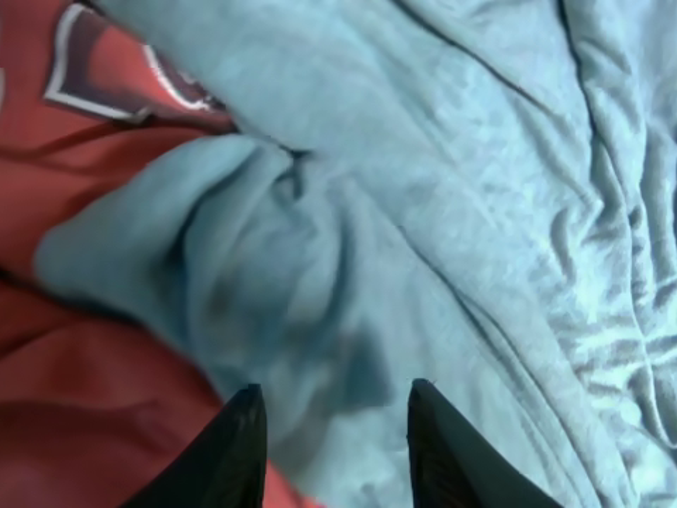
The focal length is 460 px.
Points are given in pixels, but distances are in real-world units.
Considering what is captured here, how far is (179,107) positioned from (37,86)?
4.3 cm

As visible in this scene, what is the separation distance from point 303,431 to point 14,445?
0.073 meters

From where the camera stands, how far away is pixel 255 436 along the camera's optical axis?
0.083m

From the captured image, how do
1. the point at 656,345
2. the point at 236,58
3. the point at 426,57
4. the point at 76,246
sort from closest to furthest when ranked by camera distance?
the point at 76,246 → the point at 236,58 → the point at 426,57 → the point at 656,345

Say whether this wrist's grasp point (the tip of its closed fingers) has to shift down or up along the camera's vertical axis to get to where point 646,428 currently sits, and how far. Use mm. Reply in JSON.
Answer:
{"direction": "down", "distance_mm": 35}

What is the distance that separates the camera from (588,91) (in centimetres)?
18.6

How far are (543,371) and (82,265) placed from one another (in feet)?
0.432

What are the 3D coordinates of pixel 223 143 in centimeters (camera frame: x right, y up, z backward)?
(-3.0, 2.9, -11.8)

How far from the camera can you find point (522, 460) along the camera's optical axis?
0.452 feet

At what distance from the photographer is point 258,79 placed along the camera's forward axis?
131 millimetres

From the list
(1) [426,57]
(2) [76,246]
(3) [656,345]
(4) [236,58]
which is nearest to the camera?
(2) [76,246]

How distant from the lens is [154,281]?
0.376 ft

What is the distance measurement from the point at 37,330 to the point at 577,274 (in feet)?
0.591

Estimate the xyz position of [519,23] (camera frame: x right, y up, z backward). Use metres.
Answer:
(0.071, 0.090, -0.177)

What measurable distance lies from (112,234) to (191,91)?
0.172ft

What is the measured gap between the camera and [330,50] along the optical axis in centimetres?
14.1

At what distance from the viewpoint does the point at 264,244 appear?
114 millimetres

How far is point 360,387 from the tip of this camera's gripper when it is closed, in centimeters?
2.4

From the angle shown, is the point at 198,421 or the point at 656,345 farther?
the point at 656,345

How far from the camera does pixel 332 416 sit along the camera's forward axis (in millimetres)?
119

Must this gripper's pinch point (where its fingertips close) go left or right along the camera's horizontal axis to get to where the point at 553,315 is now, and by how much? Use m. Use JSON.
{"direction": "right", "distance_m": 0.082}

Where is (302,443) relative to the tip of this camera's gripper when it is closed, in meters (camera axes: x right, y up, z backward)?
(-0.008, -0.015, -0.025)

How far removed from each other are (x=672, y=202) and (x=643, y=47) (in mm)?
65

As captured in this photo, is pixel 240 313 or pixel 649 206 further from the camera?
pixel 649 206

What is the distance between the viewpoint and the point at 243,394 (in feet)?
0.284

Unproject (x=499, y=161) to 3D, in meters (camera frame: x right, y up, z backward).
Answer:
(0.061, 0.035, -0.174)

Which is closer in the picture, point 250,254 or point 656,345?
point 250,254
